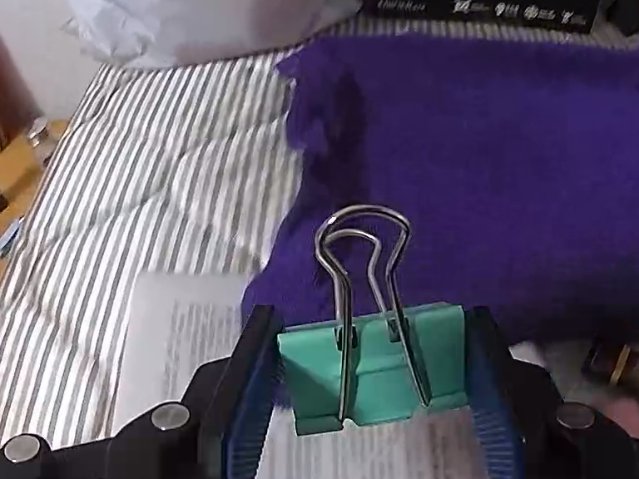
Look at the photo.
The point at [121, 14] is 5.7 cm above the table.
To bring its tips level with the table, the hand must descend 10.9 cm.
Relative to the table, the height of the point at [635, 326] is 1.8 cm.
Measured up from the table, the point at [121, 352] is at 0.0 cm.
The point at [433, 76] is 1.7 cm above the table.
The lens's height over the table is 23.0 cm.
